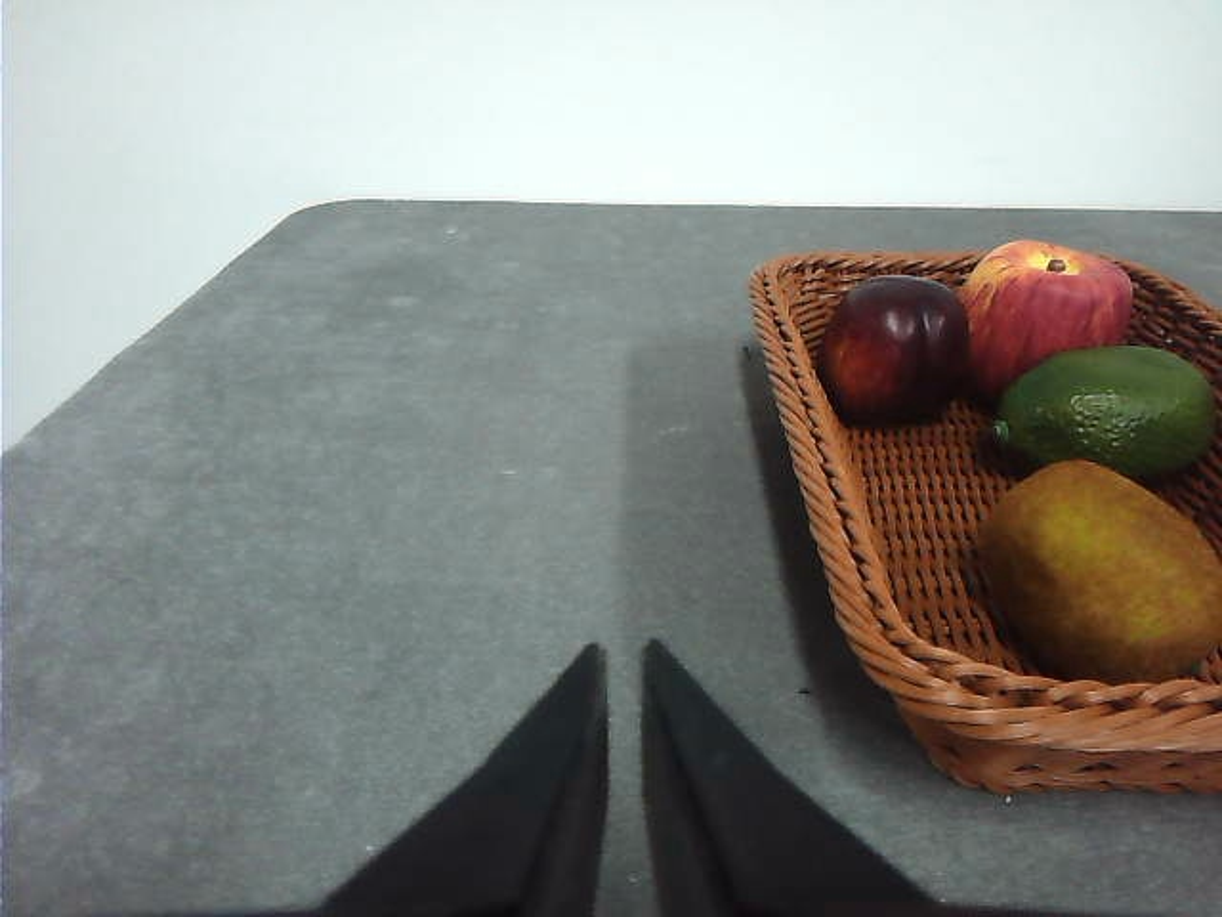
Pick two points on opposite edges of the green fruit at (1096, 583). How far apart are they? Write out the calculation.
Actual size ≈ 5.9 cm
Opposite edges: (1021, 638), (1186, 518)
Apparent size = √((1186 - 1021)² + (638 - 518)²) = 204 px
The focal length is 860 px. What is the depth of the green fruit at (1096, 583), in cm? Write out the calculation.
Distance = focal length · actual size / apparent size = 860 · 5.9 / 204 = 24.9 cm
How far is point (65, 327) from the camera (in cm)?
76.0
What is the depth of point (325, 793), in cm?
24.2
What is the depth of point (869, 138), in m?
0.686
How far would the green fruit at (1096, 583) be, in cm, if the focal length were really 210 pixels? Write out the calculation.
Distance = focal length · actual size / apparent size = 210 · 5.9 / 204 = 6.1 cm
